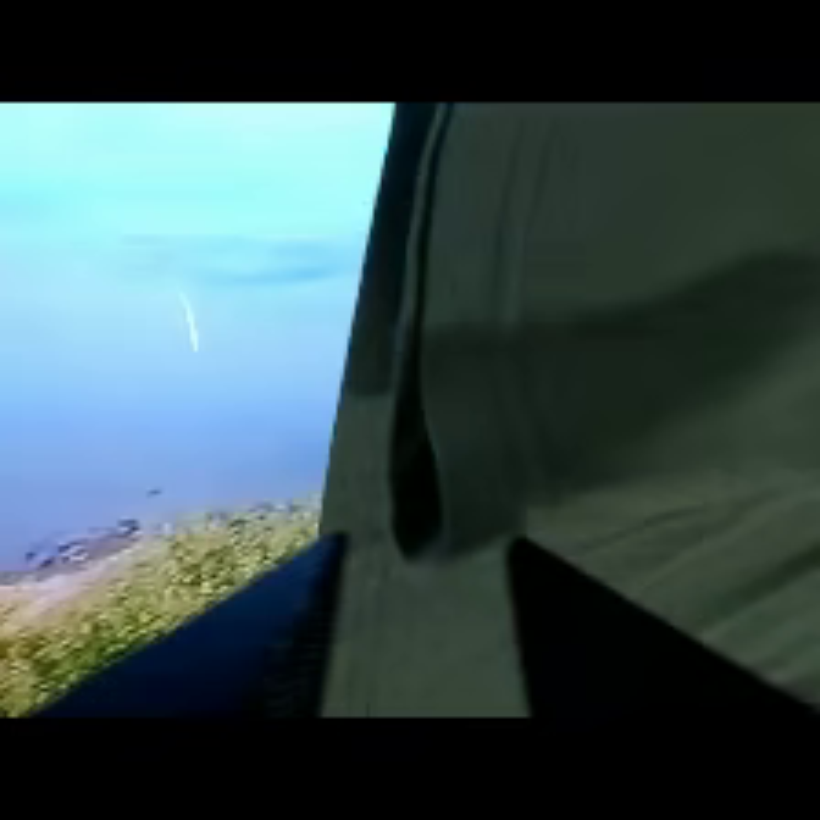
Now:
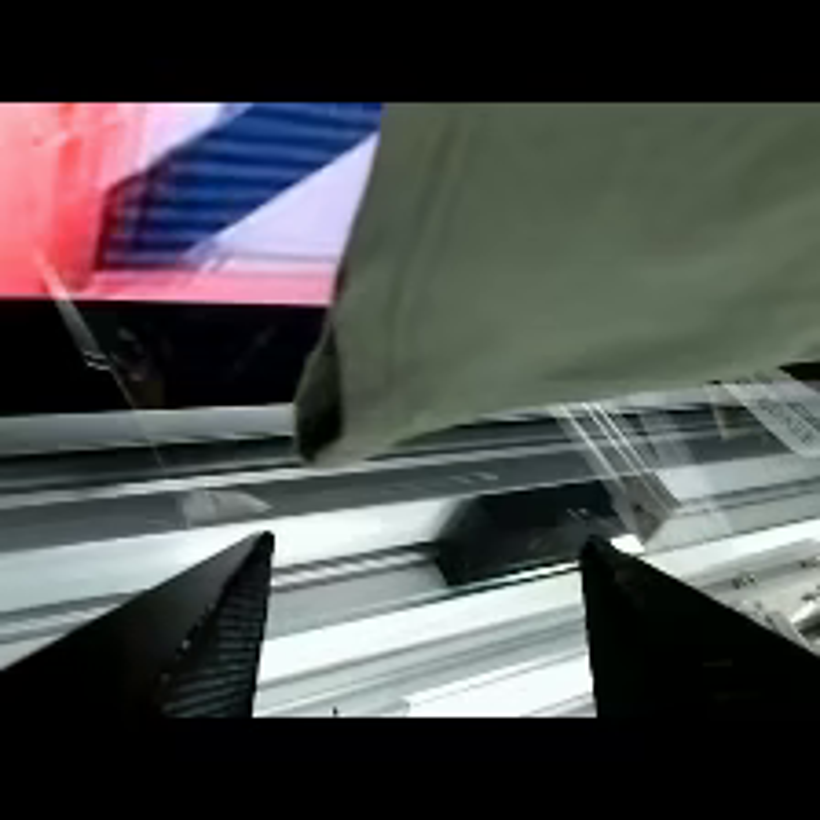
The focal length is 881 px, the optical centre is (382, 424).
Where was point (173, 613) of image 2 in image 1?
on the gripper
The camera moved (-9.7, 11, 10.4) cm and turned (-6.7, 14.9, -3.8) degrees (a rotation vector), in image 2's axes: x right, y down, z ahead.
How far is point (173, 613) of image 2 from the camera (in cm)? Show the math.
In image 1: it moves with the camera, so can't triangulate
Depth by eye: about 8.8 cm
